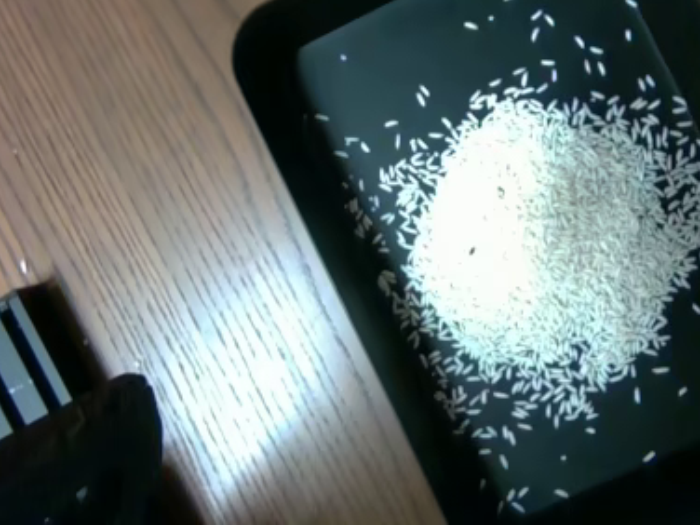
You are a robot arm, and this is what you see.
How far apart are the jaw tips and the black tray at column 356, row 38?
The fingertips are 22.3 centimetres from the black tray at column 356, row 38.
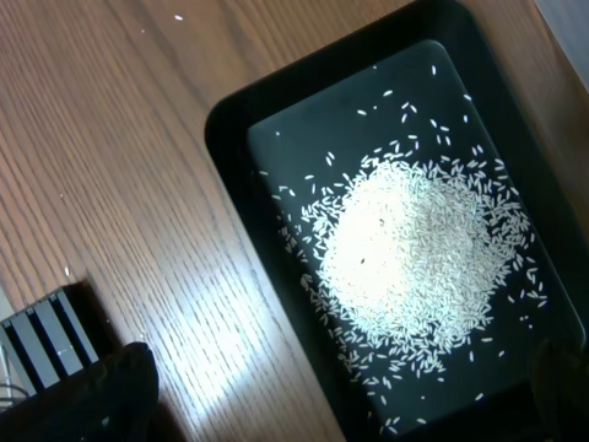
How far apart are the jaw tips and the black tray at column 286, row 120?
The fingertips are 22.2 centimetres from the black tray at column 286, row 120.
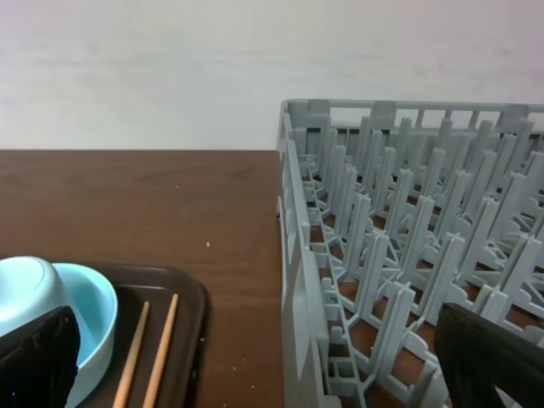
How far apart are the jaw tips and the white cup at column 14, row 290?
The fingertips are 18.2 centimetres from the white cup at column 14, row 290.
